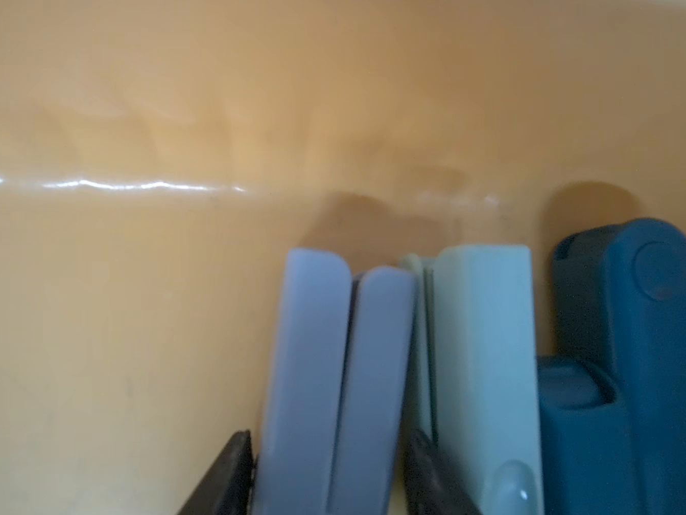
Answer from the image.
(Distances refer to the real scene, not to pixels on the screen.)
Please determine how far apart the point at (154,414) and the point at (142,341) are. about 0.02 m
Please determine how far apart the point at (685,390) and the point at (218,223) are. about 0.14 m
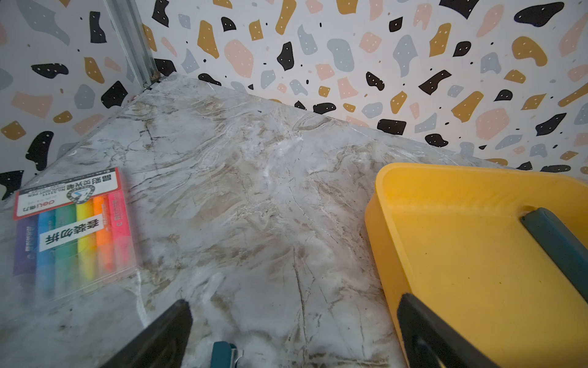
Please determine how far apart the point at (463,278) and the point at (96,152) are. about 0.50 m
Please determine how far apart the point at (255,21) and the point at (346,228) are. about 0.34 m
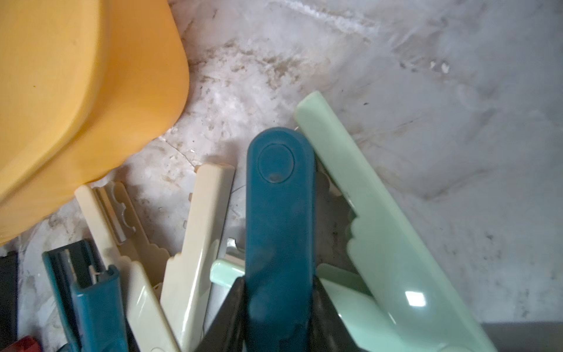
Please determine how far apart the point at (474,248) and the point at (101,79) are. about 0.18 m
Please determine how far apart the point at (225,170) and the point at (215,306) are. about 0.10 m
